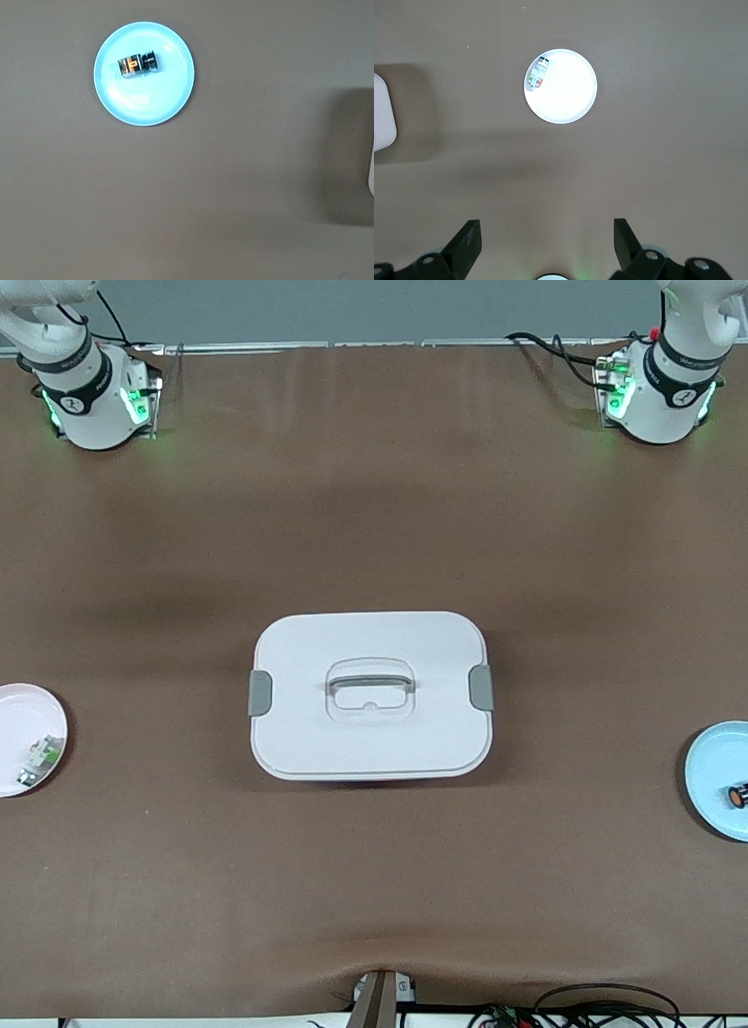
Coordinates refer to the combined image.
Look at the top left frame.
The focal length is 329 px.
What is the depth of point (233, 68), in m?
0.603
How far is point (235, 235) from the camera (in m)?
0.649
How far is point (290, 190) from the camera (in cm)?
62.8
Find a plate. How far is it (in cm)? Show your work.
Pixel: (145, 102)
Edges: (144, 22), (144, 126)
Span in pixels = 126 - 22 = 104 px
Actual span: about 18.6 cm
Distance from the camera = focal length * actual span / span in pixels = 329 * 18.6 / 104 = 58.8 cm
